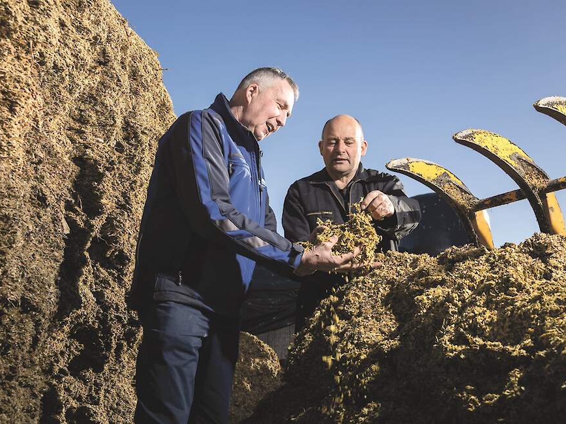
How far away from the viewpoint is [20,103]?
2.60 metres

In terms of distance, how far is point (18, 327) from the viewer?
259 centimetres

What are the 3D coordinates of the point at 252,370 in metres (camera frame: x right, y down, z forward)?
(-0.25, 1.30, 4.27)

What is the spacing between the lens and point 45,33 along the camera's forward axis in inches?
109

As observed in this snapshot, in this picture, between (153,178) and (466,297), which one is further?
(153,178)

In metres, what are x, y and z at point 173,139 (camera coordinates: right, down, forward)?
(-0.47, -0.31, 2.24)

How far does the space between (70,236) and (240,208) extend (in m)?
1.17

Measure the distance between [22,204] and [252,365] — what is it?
2379 millimetres

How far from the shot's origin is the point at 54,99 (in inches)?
113

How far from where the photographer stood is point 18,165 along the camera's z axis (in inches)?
102

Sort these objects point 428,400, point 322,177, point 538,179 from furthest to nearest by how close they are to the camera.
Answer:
1. point 538,179
2. point 322,177
3. point 428,400

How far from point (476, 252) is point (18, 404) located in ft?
7.57

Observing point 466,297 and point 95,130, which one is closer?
point 466,297

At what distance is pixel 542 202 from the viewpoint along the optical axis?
4.49m

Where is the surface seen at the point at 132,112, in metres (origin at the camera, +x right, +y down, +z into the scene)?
(-0.98, -0.65, 3.39)

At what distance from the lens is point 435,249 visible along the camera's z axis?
605 cm

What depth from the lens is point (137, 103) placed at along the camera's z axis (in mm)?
3475

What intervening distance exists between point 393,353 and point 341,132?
1753 mm

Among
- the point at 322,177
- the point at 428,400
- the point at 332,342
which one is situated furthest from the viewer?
the point at 322,177

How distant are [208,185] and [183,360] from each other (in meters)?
0.72

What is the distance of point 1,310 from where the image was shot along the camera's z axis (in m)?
2.52

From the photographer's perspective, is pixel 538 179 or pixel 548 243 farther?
pixel 538 179

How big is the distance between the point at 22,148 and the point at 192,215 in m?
1.11
